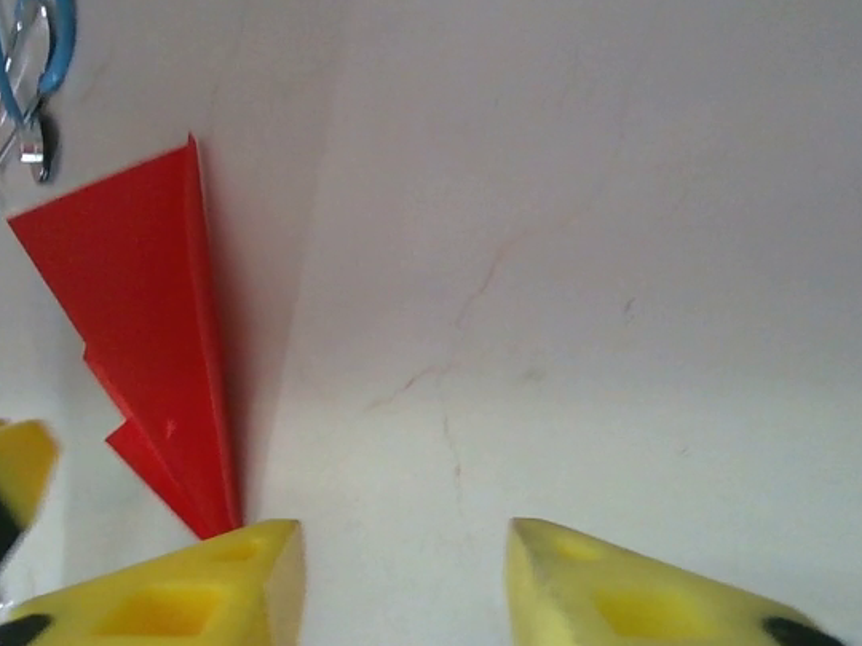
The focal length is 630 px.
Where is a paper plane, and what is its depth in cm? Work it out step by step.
Location: (147, 311)
Edges: (100, 178), (237, 482)
Size in the image = √((237 − 100)² + (482 − 178)²) = 333 px
Actual size ≈ 14.7 cm
Distance = focal length × actual size ÷ size in the image = 630 × 14.7 ÷ 333 = 27.8 cm
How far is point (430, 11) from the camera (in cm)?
20.6
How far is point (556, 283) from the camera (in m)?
0.185
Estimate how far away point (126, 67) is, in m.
0.333
